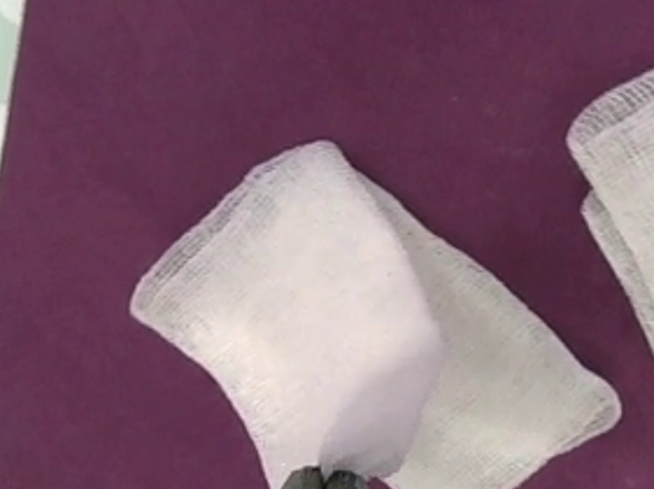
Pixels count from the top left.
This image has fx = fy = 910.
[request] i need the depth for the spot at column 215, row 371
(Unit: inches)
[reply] It's roughly 7.0 inches from the lens.
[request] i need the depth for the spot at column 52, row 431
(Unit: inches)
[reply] It's roughly 8.5 inches from the lens.
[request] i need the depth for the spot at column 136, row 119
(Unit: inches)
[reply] It's roughly 6.9 inches from the lens.
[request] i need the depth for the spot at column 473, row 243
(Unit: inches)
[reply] It's roughly 6.2 inches from the lens.
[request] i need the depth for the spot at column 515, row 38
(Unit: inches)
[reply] It's roughly 5.6 inches from the lens.
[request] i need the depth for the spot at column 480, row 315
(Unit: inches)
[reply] It's roughly 6.3 inches from the lens.
